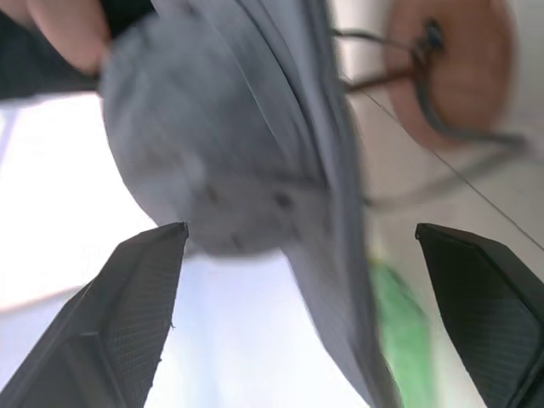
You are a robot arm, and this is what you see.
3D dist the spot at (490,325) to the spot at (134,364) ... 7 cm
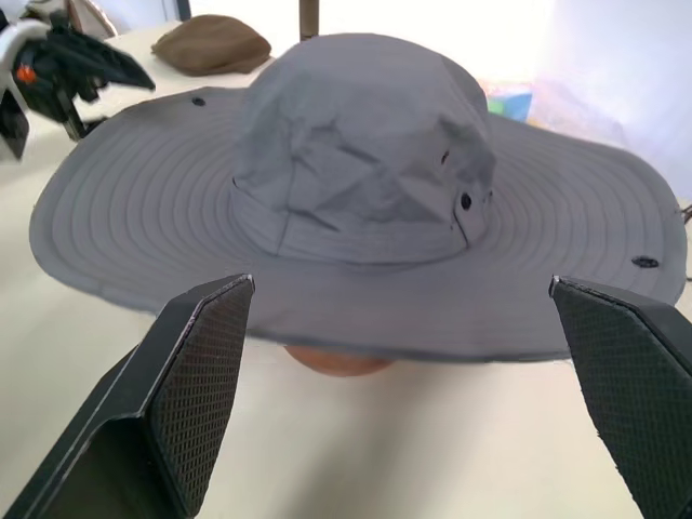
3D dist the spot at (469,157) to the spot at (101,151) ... 18 cm
